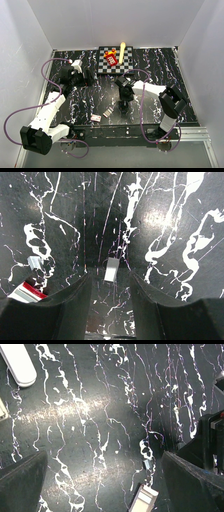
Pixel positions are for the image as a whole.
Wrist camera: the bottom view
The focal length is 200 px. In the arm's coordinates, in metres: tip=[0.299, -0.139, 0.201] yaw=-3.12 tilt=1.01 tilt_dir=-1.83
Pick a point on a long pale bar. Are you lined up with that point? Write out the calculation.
Long pale bar: pixel (10, 346)
Going straight down, the gripper lands at: (58, 451)
Offset right in the picture: about -0.076 m
Offset up in the picture: about 0.140 m
Picture right, in the arm's axes = (cos(yaw), sin(yaw)) = (cos(-3.12), sin(-3.12)) = (-1.000, -0.022)
Picture up, in the arm's axes = (-sin(yaw), cos(yaw)) = (0.022, -1.000)
Move = offset right * picture right + offset up * picture up = -0.076 * (-1.000, -0.022) + 0.140 * (0.022, -1.000) = (0.079, -0.138) m
New position = tip + move = (0.299, -0.139) + (0.079, -0.138) = (0.378, -0.277) m
Distance to move = sqrt(0.079^2 + (-0.138)^2) = 0.159 m
Lined up (within 0.02 m)? 0.159 >= 0.02, so no
